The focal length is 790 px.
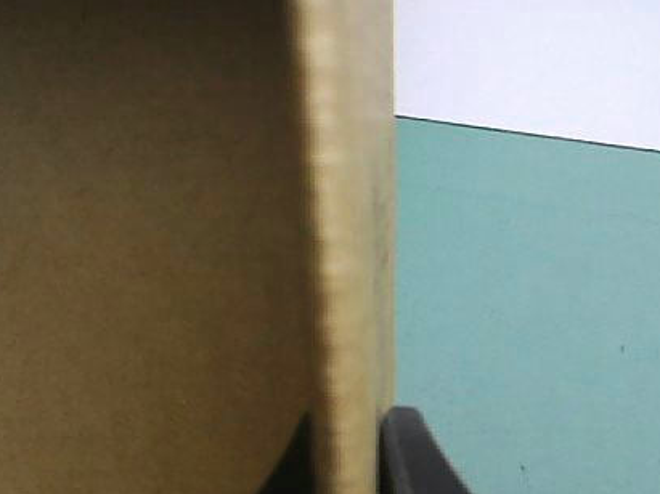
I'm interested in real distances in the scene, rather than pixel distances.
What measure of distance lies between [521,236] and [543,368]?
84 millimetres

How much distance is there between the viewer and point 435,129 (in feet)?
1.679

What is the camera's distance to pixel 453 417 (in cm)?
40.9

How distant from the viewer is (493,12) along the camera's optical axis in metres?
0.537

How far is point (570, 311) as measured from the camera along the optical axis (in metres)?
0.438

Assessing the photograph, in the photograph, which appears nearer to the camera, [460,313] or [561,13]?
[460,313]

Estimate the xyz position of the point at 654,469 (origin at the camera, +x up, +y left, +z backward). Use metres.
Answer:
(-0.110, -0.161, -0.390)

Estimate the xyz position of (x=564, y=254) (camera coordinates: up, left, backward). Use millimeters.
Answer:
(-4, -136, -458)

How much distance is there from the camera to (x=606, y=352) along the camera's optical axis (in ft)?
1.393

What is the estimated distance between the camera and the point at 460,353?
0.428m

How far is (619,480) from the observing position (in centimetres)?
38.8

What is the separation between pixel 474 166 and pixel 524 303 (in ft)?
0.328

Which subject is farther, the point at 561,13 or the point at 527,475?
the point at 561,13

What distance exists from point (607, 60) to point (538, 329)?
0.668 ft

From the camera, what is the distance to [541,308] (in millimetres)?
440

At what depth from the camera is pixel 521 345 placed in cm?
42.8

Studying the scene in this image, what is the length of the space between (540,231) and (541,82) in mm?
116

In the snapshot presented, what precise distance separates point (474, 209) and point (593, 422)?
143 mm

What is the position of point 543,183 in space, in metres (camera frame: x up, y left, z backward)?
(0.039, -0.131, -0.485)

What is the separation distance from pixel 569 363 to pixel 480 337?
48 mm

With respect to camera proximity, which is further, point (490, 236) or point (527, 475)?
point (490, 236)
